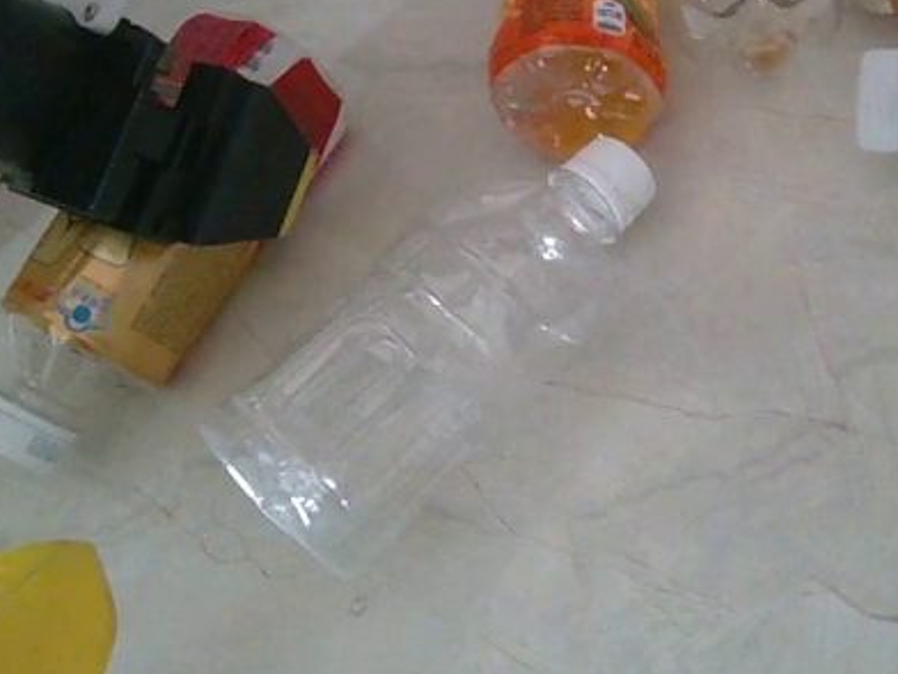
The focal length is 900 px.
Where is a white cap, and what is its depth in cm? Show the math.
Position in the image: (889, 81)
Edge pixels: (888, 153), (892, 52)
Span in pixels = √((892 − 888)² + (153 − 52)²) = 101 px
Real span ≈ 3.1 cm
Distance = focal length × real span ÷ span in pixels = 900 × 3.1 ÷ 101 = 27.6 cm
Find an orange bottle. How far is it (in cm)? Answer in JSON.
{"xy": [580, 69], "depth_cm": 30.7}
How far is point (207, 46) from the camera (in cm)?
35.0
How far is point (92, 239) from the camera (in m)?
0.315
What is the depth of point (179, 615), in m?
0.303
